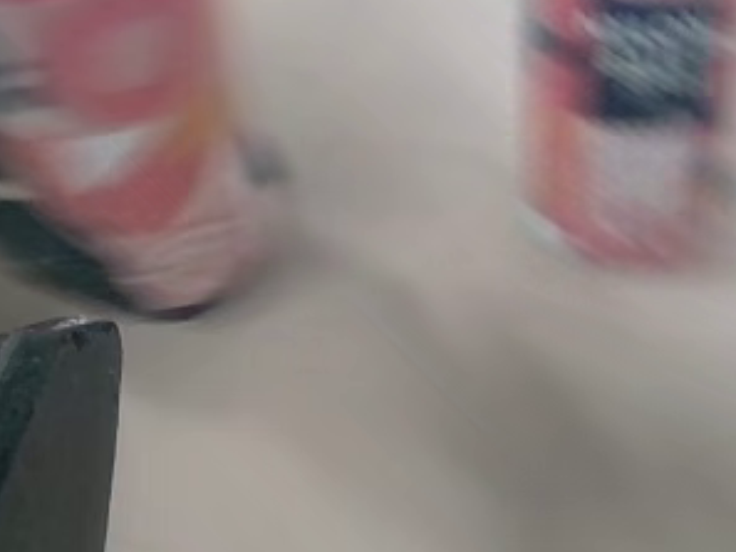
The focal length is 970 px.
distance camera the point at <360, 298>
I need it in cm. 31.8 cm
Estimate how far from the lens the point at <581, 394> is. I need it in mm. 276 mm
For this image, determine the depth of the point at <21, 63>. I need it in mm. 229 mm
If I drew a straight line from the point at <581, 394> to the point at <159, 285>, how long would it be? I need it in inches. 5.1 in
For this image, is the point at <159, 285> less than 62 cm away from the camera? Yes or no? yes
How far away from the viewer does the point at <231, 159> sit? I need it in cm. 28.9 cm
